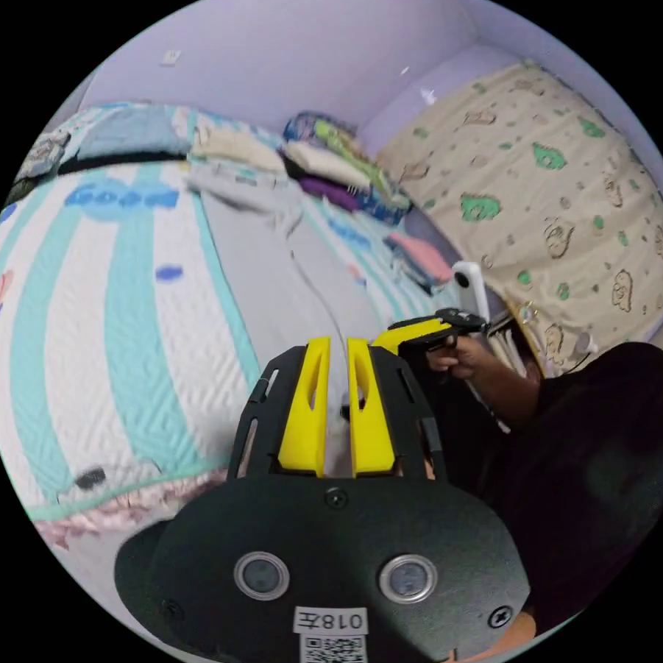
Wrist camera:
Give me the range from the camera to the surface at 171,355. In cm, please. 18.6
Please estimate how far the surface at 264,333 lies from the surface at 520,287. In cm, please. 132.1
Distance of the surface at 456,234 from the lens? In cm, please. 104.3
Does the surface at 520,287 or the surface at 264,333 sit farther from the camera? surface at 520,287
is the camera less than 80 cm away from the surface at 361,258
True or false? true
Estimate the real-world distance between the surface at 235,330 and the surface at 171,355. In cm, please. 8.3
Give me the range from the camera to the surface at 217,505. In cm, please. 4.1
